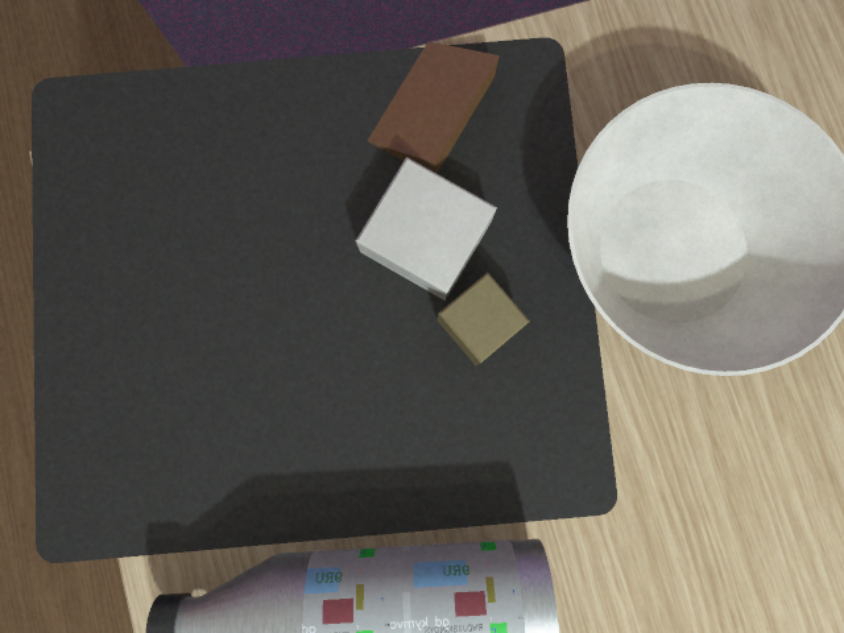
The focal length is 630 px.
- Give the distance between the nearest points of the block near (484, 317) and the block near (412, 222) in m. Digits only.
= 0.006
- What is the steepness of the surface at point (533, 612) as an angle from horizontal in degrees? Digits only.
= 13
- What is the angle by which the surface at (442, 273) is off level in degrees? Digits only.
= 0
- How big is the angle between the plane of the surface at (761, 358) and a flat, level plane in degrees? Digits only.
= 68
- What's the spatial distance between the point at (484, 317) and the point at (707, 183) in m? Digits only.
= 0.159
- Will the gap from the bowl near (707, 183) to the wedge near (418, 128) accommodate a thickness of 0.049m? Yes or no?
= yes
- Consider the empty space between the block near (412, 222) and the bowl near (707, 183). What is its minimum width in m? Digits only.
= 0.041
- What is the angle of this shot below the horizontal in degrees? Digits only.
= 83
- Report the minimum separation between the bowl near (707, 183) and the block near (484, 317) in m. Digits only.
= 0.033
